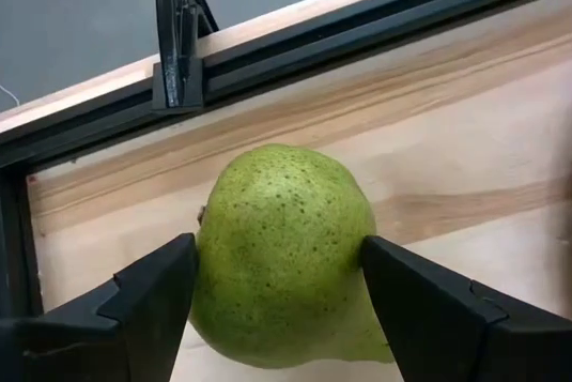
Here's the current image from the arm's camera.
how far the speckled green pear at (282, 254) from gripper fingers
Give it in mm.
About 13 millimetres

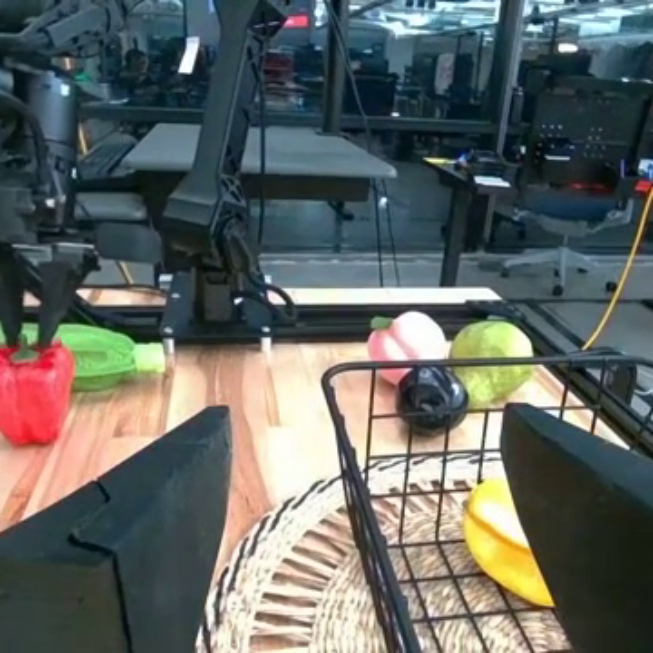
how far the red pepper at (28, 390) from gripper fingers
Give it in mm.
About 399 millimetres

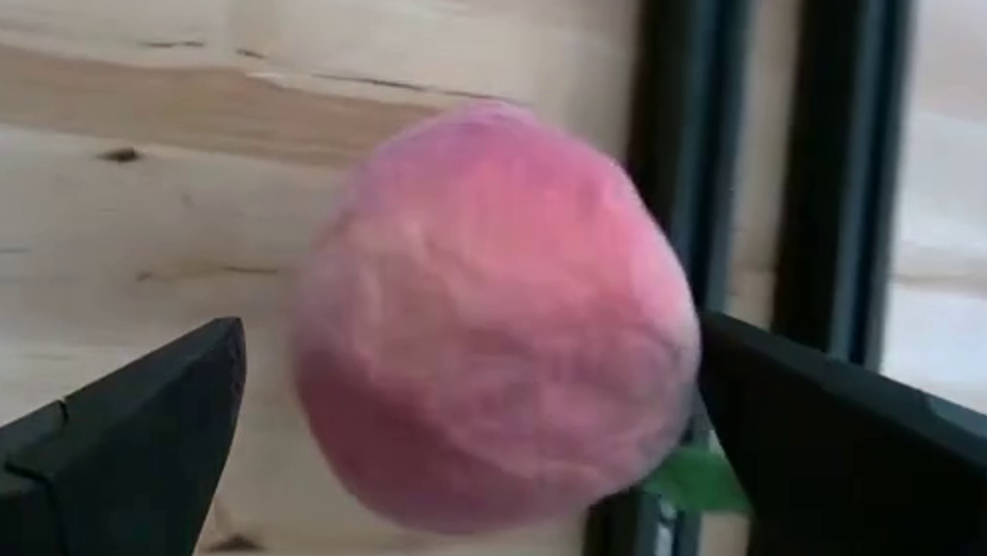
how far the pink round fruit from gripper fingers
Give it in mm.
About 27 millimetres

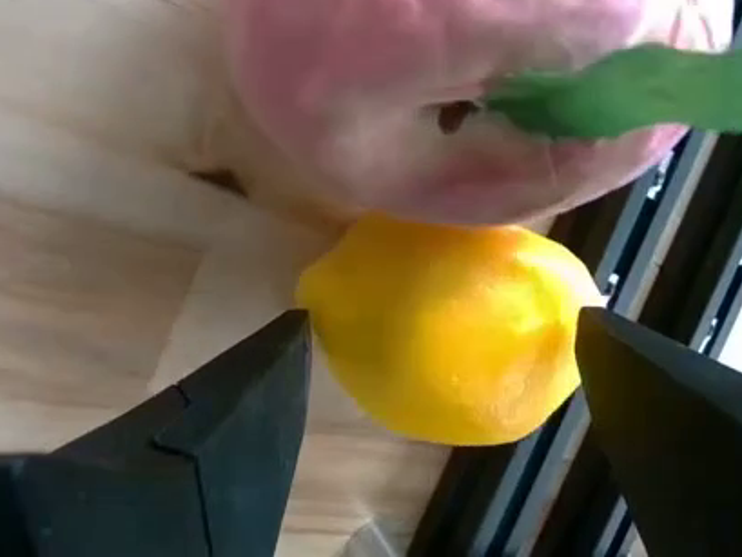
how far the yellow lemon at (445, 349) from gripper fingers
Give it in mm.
About 9 millimetres

